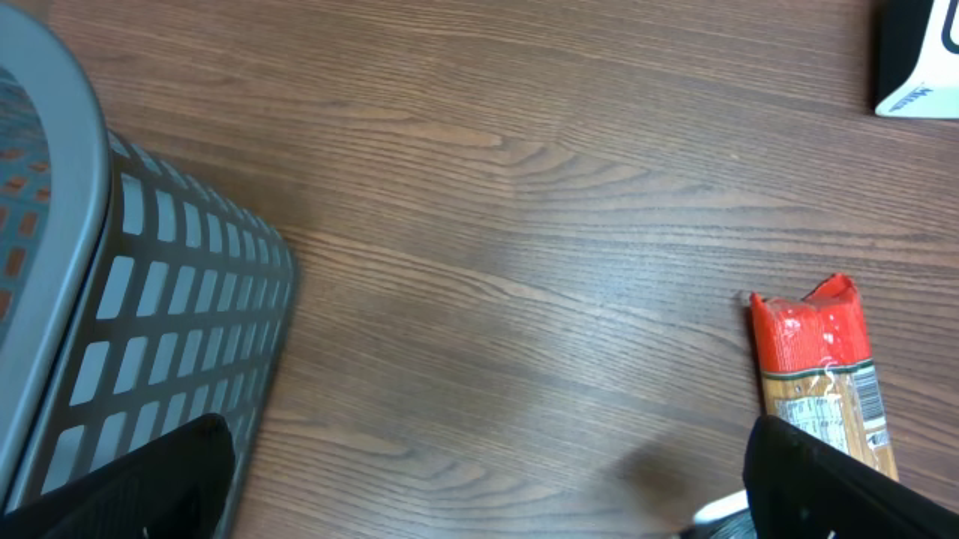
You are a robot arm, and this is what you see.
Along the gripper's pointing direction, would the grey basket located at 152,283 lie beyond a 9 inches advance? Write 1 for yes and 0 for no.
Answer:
0
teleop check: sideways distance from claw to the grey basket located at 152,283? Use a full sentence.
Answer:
To line the gripper up with the grey basket located at 152,283, it needs to move 6.0 inches to the left.
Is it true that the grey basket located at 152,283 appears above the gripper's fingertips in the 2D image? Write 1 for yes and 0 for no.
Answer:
1.
